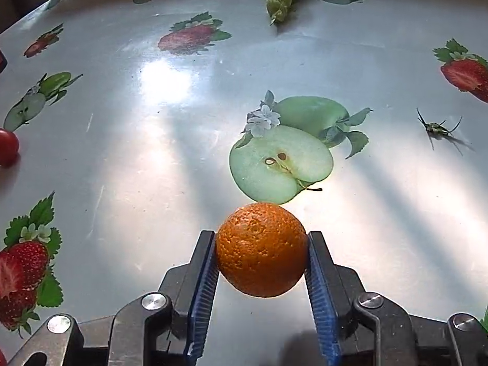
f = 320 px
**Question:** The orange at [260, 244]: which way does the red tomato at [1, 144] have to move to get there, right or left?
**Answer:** right

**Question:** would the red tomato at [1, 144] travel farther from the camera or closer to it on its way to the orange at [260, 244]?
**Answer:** closer

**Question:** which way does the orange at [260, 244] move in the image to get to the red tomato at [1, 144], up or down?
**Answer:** up

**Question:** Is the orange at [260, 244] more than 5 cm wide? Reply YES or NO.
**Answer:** NO

